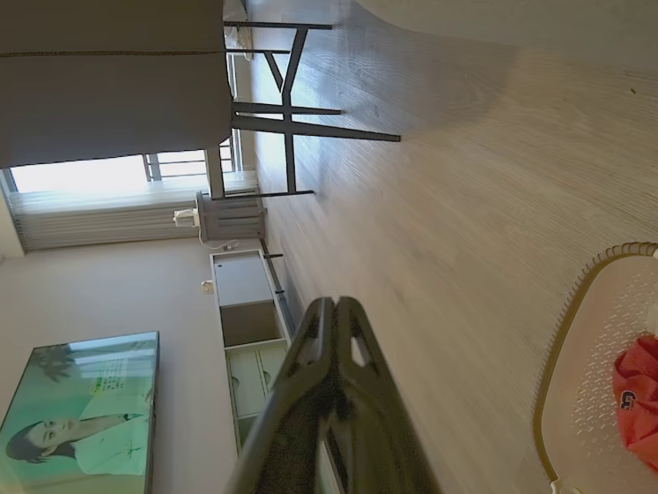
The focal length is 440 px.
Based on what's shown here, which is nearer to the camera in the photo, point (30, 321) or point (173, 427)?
point (173, 427)

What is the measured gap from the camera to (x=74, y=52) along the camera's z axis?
0.769 metres

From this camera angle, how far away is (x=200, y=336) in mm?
2932

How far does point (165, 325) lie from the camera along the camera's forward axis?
302.0 centimetres

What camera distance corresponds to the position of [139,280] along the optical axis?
3.487m

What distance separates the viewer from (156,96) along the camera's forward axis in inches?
34.24

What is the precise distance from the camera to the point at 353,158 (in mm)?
1486

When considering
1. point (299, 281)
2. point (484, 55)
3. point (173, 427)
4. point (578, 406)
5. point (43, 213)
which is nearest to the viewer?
point (578, 406)

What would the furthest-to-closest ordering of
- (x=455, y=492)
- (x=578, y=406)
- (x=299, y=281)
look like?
(x=299, y=281) → (x=455, y=492) → (x=578, y=406)

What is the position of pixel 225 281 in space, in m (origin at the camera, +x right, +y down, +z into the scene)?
(-0.657, 0.224, 2.773)

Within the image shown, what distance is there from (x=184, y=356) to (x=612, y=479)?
264.3 cm

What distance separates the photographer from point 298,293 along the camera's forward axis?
283.0cm

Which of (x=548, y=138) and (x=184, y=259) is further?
(x=184, y=259)

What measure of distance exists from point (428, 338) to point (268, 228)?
2.967 meters

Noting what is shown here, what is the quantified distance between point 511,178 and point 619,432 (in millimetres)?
399

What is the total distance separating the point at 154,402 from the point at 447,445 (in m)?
1.876

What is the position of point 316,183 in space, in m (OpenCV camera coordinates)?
(-0.059, -0.298, 2.033)

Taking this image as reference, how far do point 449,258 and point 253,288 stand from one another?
196.3 centimetres

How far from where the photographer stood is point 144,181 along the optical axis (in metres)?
3.977

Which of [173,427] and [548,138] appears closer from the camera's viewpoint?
[548,138]

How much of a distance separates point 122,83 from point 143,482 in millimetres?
1884

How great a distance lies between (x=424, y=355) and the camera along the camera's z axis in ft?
3.667

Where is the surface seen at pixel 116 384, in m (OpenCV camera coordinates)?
(-1.216, 0.786, 2.497)
